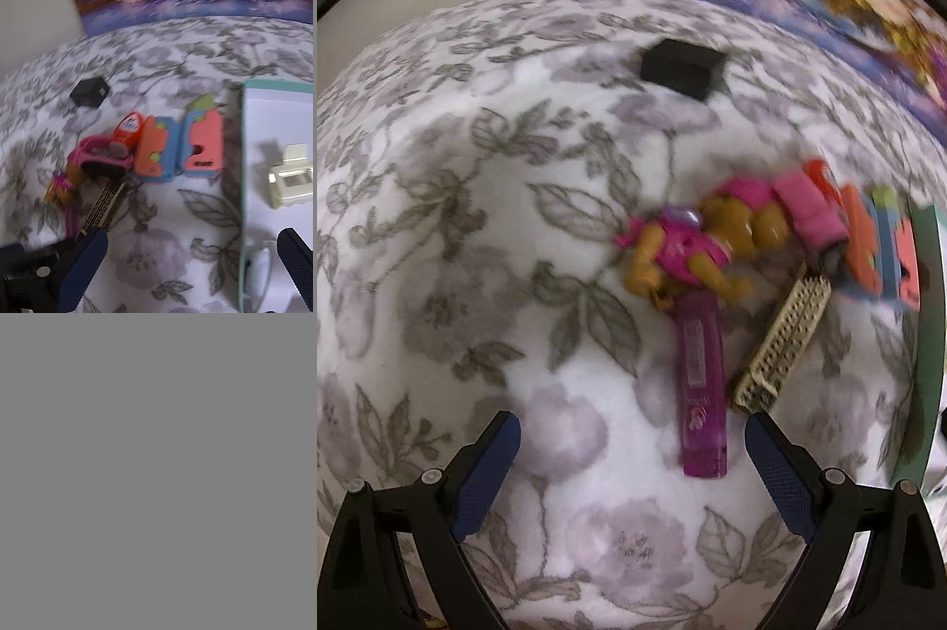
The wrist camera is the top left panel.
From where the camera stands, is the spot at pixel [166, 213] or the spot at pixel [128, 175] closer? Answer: The spot at pixel [166, 213]
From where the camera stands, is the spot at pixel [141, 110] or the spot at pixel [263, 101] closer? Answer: The spot at pixel [263, 101]
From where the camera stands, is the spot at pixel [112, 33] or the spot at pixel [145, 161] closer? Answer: The spot at pixel [145, 161]
